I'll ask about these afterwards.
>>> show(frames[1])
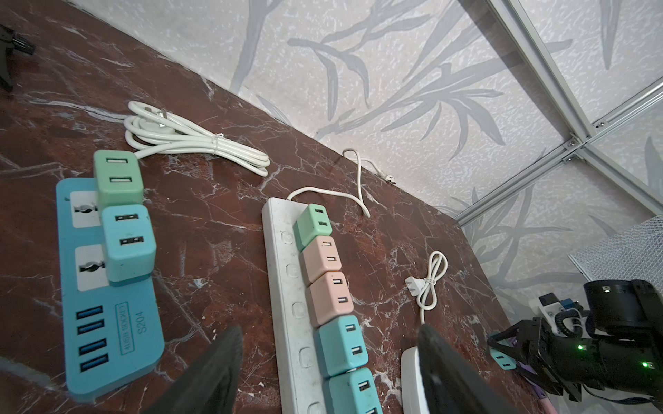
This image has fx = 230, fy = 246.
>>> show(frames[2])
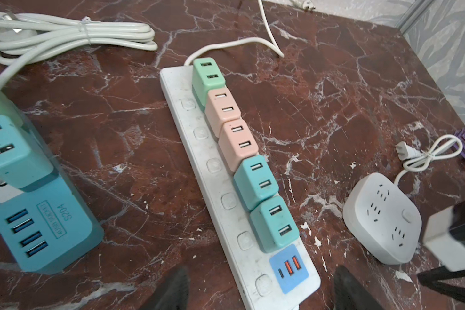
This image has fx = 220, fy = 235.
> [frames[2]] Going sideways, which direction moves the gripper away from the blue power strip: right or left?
right
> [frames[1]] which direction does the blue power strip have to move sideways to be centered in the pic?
right
